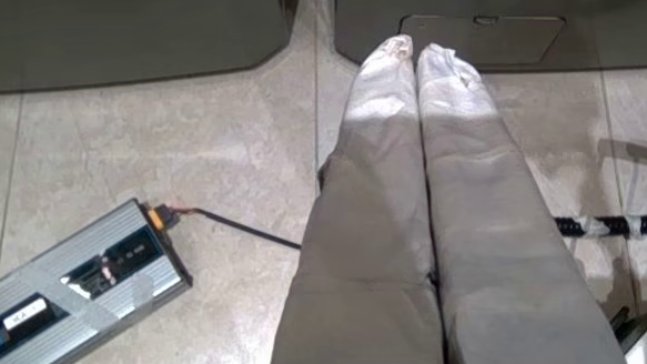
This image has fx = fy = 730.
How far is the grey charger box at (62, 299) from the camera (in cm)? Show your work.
Physical span ≈ 10.4 cm
Edge pixels: (36, 257), (93, 349)
Span in pixels = sqrt((93 - 36)^2 + (349 - 257)^2) = 108 px
Depth = focal length * physical span / span in pixels = 730 * 10.4 / 108 = 70.3 cm
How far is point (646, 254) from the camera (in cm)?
77.0
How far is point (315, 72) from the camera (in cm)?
82.9
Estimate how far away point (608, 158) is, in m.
0.80
